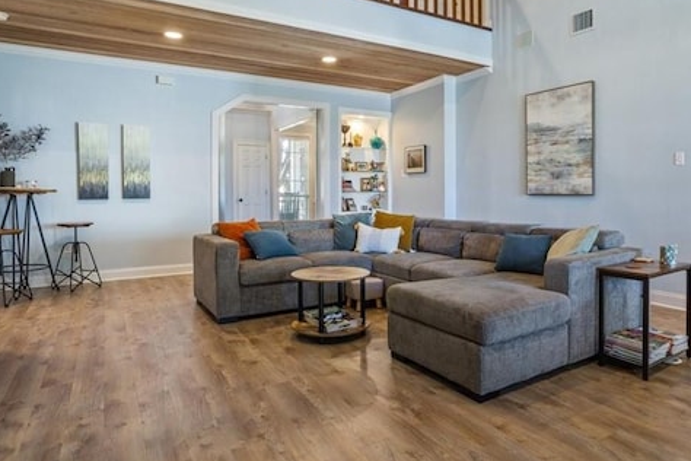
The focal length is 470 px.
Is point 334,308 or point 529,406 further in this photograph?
point 334,308

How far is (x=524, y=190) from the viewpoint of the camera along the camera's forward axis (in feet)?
17.3

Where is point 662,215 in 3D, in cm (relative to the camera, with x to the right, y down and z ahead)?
(286, -14, 397)

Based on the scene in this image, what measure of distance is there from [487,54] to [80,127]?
4.85 meters

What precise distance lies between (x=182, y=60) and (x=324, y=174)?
2415 millimetres

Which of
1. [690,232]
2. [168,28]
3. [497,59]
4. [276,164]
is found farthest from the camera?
[276,164]

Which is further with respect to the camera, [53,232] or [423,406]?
[53,232]

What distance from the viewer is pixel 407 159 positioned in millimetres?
6993

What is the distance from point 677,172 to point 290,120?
605 cm

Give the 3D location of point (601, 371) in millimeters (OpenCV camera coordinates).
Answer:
(1533, 839, 2724)

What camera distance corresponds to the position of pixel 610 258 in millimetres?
2842

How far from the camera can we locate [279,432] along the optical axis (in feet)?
7.21

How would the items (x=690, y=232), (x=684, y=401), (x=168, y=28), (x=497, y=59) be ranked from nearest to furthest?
(x=684, y=401) → (x=690, y=232) → (x=168, y=28) → (x=497, y=59)

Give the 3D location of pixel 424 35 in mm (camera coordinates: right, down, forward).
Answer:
(870, -2121, 4919)

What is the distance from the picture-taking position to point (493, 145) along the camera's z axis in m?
5.68

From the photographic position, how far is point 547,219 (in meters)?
5.05

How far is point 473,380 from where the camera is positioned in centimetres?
238

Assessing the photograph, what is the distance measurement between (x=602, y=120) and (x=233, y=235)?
12.3 ft

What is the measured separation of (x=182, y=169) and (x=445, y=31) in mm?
3675

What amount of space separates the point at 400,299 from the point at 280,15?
2823 millimetres

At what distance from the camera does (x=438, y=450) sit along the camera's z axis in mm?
1979

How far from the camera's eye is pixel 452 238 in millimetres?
4603

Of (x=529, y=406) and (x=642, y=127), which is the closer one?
(x=529, y=406)
